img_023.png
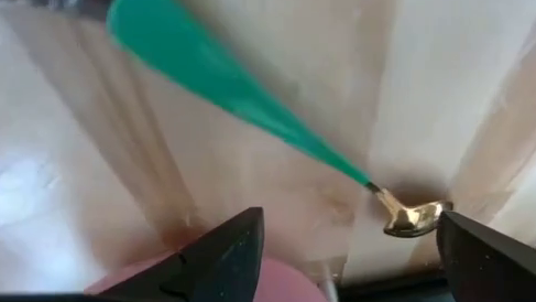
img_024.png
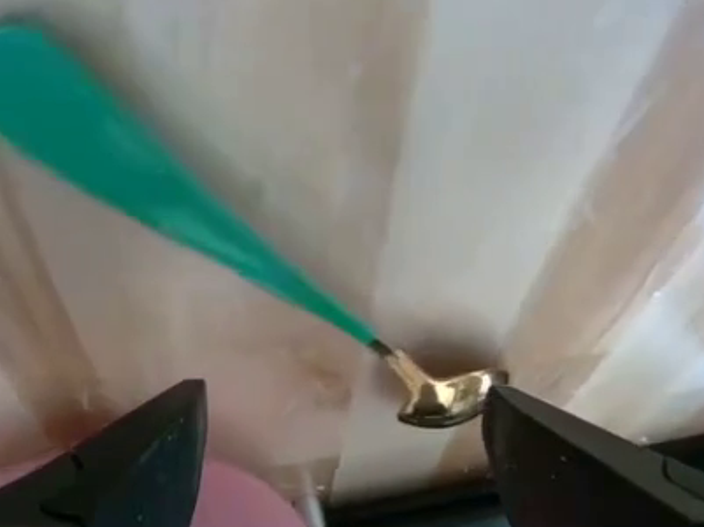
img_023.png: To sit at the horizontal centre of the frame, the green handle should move right.
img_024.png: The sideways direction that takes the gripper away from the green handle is right.
